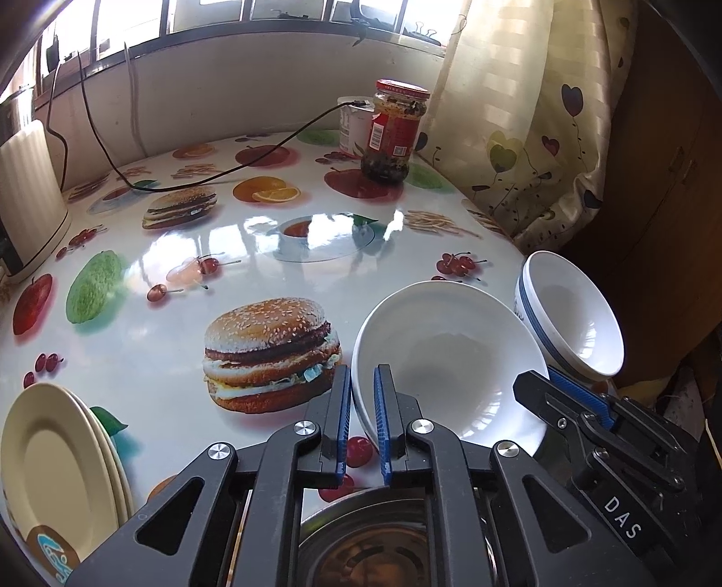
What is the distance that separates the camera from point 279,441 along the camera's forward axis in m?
0.07

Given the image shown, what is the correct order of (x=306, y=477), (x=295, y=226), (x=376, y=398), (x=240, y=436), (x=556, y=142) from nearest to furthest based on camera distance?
(x=306, y=477) < (x=376, y=398) < (x=240, y=436) < (x=295, y=226) < (x=556, y=142)

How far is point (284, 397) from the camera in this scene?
0.16 meters

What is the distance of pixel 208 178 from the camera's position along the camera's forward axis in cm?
30.0

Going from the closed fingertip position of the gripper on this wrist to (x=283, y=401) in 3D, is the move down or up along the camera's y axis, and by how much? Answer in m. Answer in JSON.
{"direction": "down", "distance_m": 0.026}

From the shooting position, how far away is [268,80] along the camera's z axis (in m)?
0.34

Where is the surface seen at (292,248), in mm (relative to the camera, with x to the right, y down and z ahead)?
(-59, -48, 239)

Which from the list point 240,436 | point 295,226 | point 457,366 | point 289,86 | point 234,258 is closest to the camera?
point 240,436

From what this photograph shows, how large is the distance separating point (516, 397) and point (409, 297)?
0.269 ft

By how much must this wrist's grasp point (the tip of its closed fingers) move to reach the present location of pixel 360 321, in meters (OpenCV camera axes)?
(0.002, -0.021, 0.073)

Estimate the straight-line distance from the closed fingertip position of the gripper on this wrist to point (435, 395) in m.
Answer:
0.06

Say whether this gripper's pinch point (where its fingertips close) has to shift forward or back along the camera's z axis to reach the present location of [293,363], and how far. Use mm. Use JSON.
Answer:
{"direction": "forward", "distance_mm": 44}

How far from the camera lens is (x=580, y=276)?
18.5 centimetres

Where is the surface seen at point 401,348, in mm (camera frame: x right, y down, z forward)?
(24, 25, 152)

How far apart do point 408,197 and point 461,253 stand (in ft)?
0.35

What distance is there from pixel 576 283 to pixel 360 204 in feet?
0.78

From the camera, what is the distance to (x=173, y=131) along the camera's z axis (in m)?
0.33

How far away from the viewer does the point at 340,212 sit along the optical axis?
28.4cm

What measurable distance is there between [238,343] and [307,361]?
0.05 m

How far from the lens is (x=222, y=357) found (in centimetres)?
16.6

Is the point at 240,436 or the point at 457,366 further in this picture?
the point at 457,366

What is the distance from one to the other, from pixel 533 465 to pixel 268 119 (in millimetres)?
552

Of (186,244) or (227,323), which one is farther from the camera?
(186,244)

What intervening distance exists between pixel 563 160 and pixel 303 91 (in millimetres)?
546

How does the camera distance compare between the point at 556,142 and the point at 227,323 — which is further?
the point at 556,142

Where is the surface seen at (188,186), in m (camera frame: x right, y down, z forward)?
(-0.219, -0.149, 0.283)

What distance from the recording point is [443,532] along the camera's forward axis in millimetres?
40
